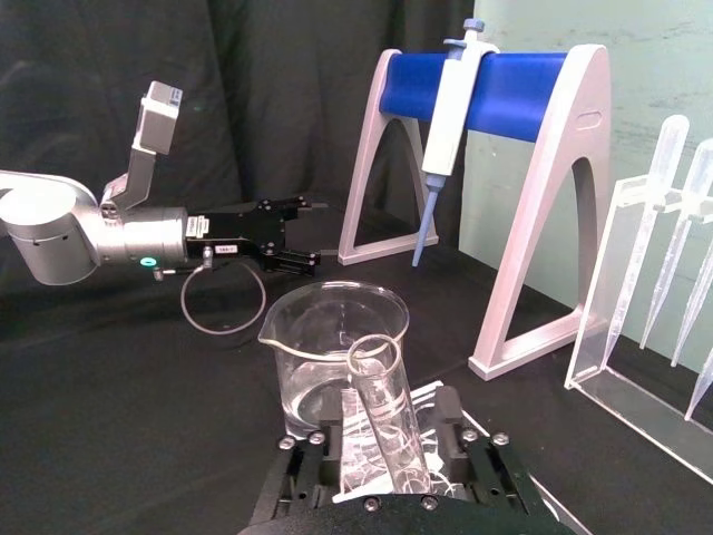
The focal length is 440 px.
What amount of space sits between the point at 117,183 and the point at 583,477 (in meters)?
0.448

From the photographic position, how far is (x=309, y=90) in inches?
33.51

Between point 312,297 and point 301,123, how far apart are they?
63.6 centimetres

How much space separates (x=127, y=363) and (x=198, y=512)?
0.653 feet

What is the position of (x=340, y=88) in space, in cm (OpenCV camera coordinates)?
(-3.1, -35.6, 86.7)

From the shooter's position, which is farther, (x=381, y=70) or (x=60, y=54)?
(x=60, y=54)

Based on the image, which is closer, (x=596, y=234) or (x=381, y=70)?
(x=596, y=234)

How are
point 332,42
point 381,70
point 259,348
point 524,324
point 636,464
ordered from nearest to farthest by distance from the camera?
point 636,464 → point 259,348 → point 524,324 → point 381,70 → point 332,42

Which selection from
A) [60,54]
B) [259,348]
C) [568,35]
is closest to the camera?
[259,348]

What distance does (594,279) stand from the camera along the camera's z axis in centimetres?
34.2

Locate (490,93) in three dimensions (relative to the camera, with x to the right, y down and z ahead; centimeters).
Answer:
(12.2, -15.9, 39.6)

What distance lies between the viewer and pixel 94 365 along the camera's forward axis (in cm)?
43.8

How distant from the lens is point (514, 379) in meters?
0.409

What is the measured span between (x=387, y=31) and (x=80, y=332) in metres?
0.739

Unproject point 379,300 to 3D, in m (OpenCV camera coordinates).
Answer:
(0.017, 0.023, 0.322)

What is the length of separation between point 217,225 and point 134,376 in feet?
0.547

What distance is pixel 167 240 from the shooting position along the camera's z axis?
41.6 cm

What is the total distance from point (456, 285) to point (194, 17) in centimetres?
60.4

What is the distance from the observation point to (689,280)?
657 millimetres

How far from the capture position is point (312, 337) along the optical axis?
0.339m

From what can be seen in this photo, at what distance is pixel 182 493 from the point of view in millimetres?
312

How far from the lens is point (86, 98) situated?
2.312ft

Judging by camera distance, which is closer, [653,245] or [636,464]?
[636,464]
